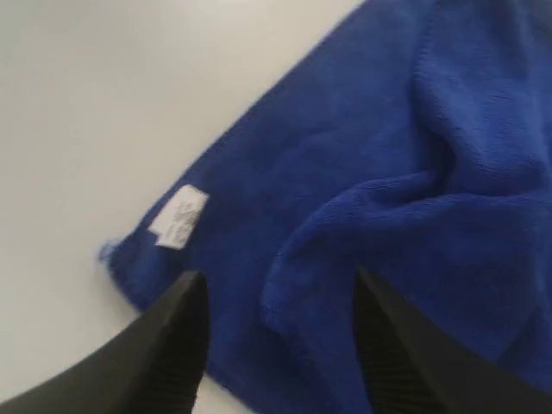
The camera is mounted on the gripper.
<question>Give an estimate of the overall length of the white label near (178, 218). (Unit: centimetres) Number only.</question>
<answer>3.3</answer>
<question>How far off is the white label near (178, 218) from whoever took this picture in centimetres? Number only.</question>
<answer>20.2</answer>
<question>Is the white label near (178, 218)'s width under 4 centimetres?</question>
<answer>yes</answer>
